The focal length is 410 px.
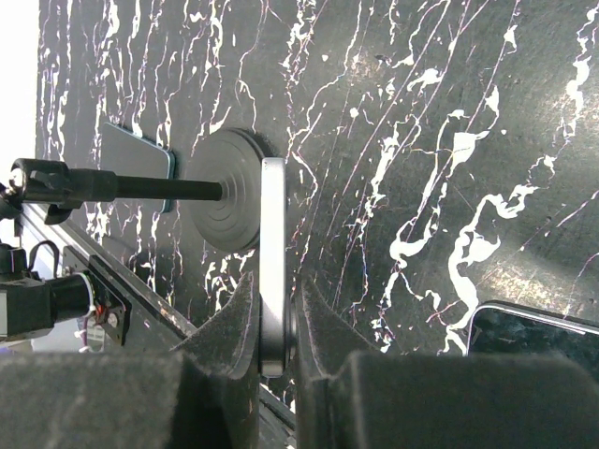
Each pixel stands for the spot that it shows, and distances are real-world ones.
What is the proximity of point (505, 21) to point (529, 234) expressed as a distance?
11.7 centimetres

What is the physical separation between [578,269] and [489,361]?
8.78 inches

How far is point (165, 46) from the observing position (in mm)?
418

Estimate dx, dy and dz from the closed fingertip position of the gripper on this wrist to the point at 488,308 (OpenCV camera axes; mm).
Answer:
(117, 27, 90)

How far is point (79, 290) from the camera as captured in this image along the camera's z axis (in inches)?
21.57

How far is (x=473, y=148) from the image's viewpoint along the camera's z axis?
241 millimetres

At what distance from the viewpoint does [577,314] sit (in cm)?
21.7

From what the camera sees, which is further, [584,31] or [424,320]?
[424,320]

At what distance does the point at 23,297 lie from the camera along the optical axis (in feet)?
0.694

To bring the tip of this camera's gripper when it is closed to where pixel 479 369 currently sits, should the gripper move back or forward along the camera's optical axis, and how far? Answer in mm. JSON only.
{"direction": "back", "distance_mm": 115}

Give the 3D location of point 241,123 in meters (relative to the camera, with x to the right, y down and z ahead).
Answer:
(-0.052, -0.089, 0.359)

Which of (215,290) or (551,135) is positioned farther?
(215,290)

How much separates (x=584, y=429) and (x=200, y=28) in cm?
42.0

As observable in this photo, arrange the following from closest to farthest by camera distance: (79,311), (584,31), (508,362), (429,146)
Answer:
(508,362)
(584,31)
(429,146)
(79,311)

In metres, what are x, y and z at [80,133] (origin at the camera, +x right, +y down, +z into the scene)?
(-0.312, -0.130, 0.561)

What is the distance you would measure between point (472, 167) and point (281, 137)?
0.152 metres

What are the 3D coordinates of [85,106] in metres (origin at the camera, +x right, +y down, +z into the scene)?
(-0.295, -0.163, 0.545)

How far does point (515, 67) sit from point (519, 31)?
0.061 ft

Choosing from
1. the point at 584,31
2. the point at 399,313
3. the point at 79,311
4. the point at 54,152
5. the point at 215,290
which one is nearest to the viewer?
the point at 584,31

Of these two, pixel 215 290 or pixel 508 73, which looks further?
pixel 215 290

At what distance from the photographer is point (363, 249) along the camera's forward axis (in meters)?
0.294

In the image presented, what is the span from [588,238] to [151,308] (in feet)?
1.467

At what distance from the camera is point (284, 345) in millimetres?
111

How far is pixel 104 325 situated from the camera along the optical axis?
56.8 cm

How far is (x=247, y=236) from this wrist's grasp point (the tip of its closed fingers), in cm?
21.0

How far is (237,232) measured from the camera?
1.188 ft

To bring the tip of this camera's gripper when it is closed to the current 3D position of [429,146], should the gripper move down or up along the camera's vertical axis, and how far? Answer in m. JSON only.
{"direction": "up", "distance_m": 0.071}
